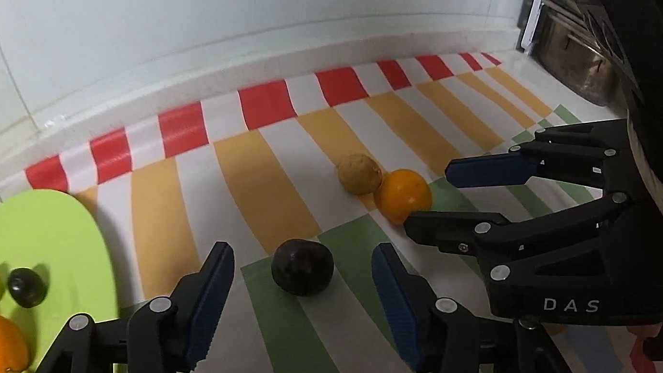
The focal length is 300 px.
> Could you tell me the width of the dark plum?
around 1.2 inches
> How far away does the striped cloth sit from the point where this was shot?
around 7.7 inches
